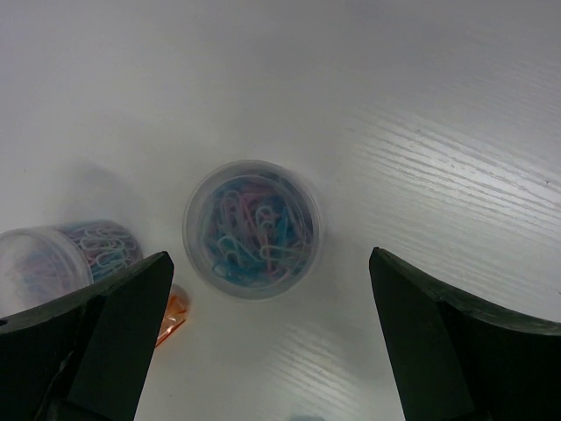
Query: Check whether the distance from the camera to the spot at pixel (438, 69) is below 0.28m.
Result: yes
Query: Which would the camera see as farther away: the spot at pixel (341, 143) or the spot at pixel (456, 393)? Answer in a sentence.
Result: Of the spot at pixel (341, 143) and the spot at pixel (456, 393), the one sitting further away is the spot at pixel (341, 143).
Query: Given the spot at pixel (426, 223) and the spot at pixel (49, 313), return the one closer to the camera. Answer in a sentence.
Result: Of the spot at pixel (426, 223) and the spot at pixel (49, 313), the lower depth value goes to the spot at pixel (49, 313).
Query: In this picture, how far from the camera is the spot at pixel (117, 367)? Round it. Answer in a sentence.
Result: The camera sees the spot at pixel (117, 367) at a depth of 0.10m.
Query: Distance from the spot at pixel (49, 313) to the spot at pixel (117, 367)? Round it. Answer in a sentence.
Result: Taking depth into account, the spot at pixel (117, 367) and the spot at pixel (49, 313) are 0.03m apart.
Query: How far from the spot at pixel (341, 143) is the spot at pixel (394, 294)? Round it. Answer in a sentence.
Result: The spot at pixel (394, 294) and the spot at pixel (341, 143) sit about 0.09m from each other.
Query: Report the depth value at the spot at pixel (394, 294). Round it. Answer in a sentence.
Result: The distance from the camera to the spot at pixel (394, 294) is 0.12m.
